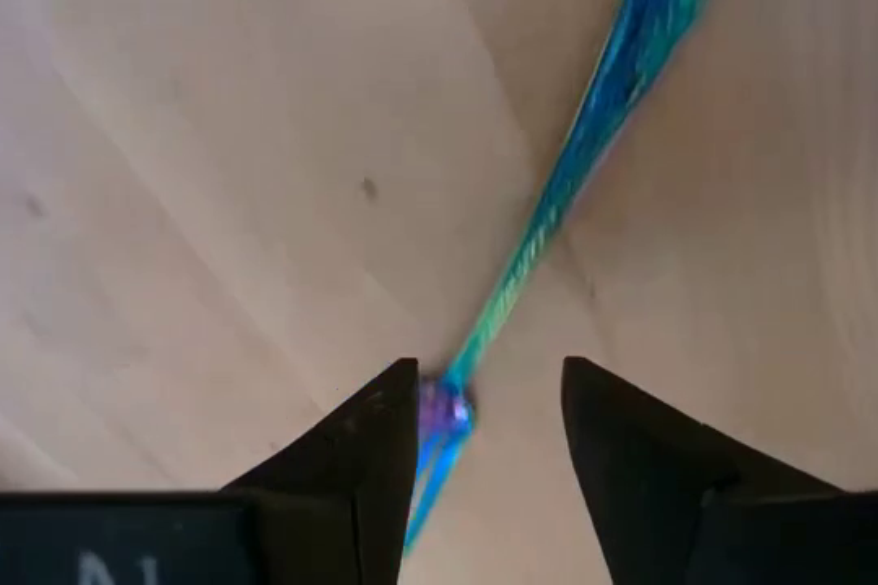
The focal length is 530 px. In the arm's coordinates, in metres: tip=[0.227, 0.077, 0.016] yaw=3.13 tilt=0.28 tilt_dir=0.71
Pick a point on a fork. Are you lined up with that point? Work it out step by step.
Fork: at (573, 181)
Where the gripper would land: (507, 329)
Gap right in the image ≈ 0.012 m
Gap up in the image ≈ 0.038 m
Image right, in the arm's axes = (cos(yaw), sin(yaw)) = (cos(3.13), sin(3.13)) = (-1.000, 0.012)
Image up, in the arm's axes = (-sin(yaw), cos(yaw)) = (-0.012, -1.000)
Move = gap right × image right + gap up × image up = 0.012 × (-1.000, 0.012) + 0.038 × (-0.012, -1.000) = (-0.012, -0.038) m
Target = tip + move = (0.227, 0.077) + (-0.012, -0.038) = (0.215, 0.039) m
Distance to move = √((-0.012)² + (-0.038)²) = 0.040 m
Lined up (within 0.02 m)? 0.040 ≥ 0.02, so no
